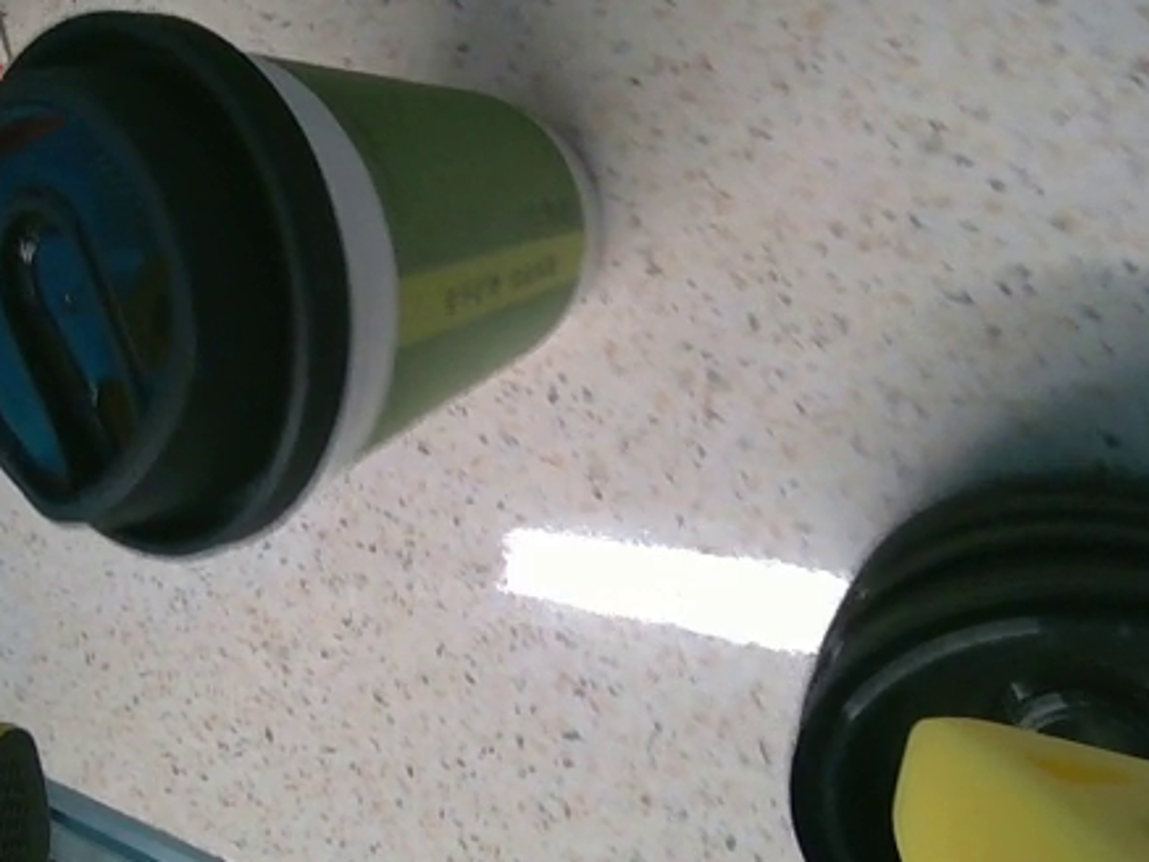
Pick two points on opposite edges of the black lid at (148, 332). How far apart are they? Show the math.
Real size ≈ 8.4 cm
Edges: (85, 16), (192, 552)
Size in pixels = √((192 − 85)² + (552 − 16)²) = 547 px
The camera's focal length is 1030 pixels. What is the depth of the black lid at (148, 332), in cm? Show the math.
Depth = focal length × real size ÷ size in pixels = 1030 × 8.4 ÷ 547 = 15.8 cm
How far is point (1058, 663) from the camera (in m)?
0.16
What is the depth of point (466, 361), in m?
0.19
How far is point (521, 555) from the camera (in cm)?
27.8
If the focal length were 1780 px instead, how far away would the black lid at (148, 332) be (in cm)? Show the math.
Depth = focal length × real size ÷ size in pixels = 1780 × 8.4 ÷ 547 = 27.3 cm
